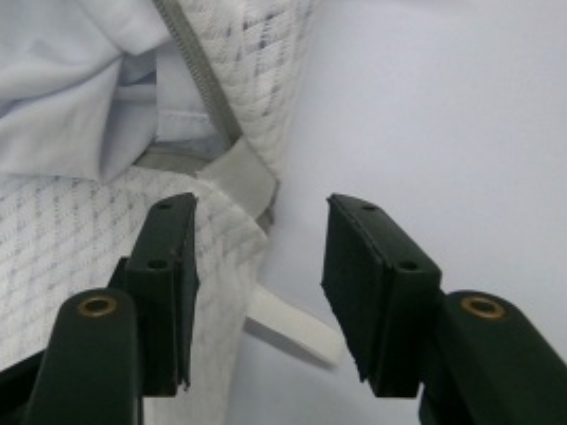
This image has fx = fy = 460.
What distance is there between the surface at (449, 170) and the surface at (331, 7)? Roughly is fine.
~9 cm.
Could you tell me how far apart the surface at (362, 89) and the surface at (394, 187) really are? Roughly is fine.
~4 cm.
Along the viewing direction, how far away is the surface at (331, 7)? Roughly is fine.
~21 cm.
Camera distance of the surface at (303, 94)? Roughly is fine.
~19 cm.
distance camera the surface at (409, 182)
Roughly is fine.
~19 cm.
